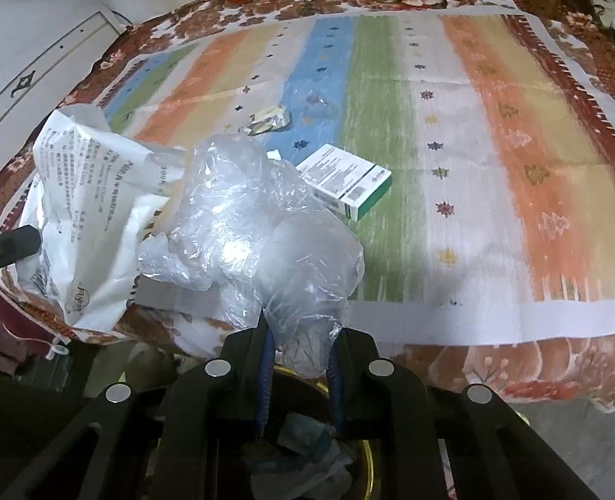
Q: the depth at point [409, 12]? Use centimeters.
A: 69.2 cm from the camera.
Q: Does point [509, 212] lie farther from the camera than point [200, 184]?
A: yes
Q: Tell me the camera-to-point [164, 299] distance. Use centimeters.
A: It's 34.8 cm away.
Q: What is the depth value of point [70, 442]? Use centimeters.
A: 4.6 cm.
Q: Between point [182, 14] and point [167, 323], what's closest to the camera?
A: Point [167, 323].
